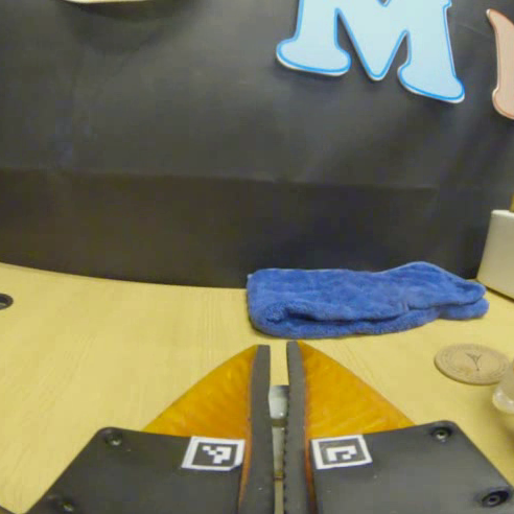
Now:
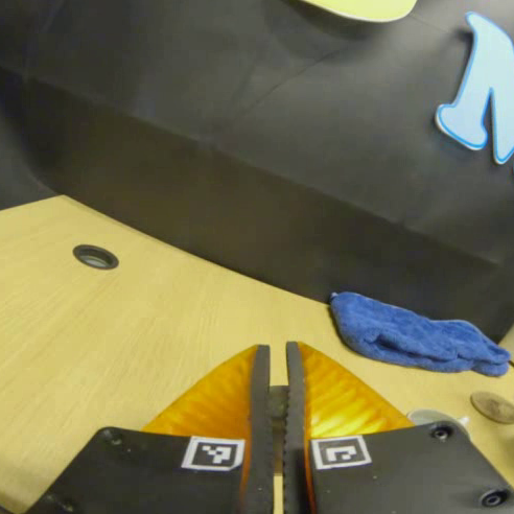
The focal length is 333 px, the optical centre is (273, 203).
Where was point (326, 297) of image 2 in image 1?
[242, 281]
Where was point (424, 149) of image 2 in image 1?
[278, 94]
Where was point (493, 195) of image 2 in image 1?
[385, 115]
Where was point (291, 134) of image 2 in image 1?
[128, 129]
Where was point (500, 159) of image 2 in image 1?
[377, 75]
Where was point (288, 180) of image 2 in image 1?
[143, 175]
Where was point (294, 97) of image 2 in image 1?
[117, 94]
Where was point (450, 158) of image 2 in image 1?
[314, 92]
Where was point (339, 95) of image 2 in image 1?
[161, 74]
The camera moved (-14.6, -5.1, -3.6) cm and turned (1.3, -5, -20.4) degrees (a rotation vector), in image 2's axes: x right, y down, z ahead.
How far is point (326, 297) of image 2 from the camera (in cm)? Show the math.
In image 1: (242, 281)
Lens distortion: too large to triangulate
Depth: about 55.4 cm
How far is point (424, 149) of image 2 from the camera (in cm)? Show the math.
In image 1: (278, 94)
Lens distortion: too large to triangulate
Depth: about 52.0 cm
